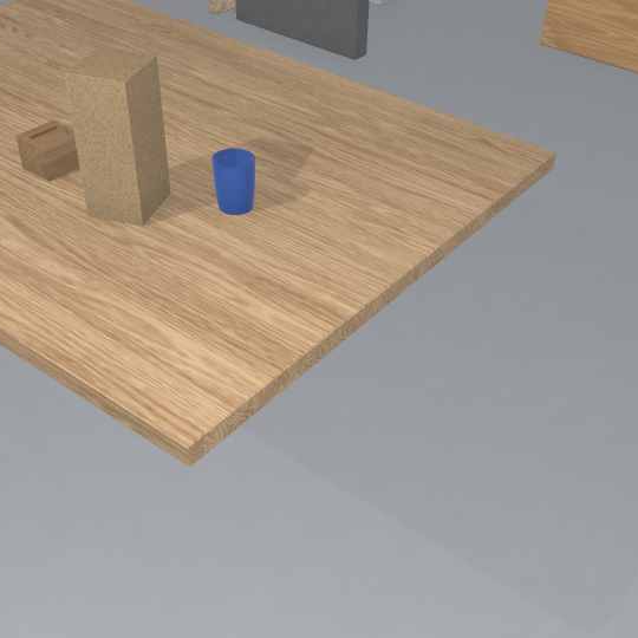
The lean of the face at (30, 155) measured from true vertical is 0°.
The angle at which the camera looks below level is 39°.
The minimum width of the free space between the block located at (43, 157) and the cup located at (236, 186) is 0.207 metres.
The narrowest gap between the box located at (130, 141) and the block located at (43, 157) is 0.073 metres.
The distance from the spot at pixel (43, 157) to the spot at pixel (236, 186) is 0.269 metres.
